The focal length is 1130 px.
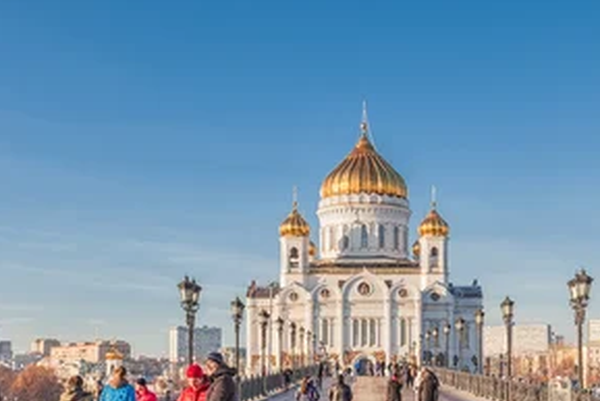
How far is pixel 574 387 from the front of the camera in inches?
1128

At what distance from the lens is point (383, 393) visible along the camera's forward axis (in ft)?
161

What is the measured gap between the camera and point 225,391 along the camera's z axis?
1132 cm

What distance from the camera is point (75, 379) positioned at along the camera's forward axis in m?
14.4

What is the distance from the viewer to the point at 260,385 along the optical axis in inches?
1936

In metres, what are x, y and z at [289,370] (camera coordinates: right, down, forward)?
(-0.58, 9.52, 62.64)

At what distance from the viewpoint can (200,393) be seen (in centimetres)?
1226

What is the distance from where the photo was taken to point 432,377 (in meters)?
27.8

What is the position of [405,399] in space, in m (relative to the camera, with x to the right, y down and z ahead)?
(4.43, 8.35, 46.72)

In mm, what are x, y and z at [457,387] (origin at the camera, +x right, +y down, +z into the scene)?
(8443, 10014, 59672)

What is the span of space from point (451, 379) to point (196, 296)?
3530 centimetres

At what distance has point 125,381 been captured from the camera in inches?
546

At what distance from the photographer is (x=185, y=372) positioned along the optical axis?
40.4ft
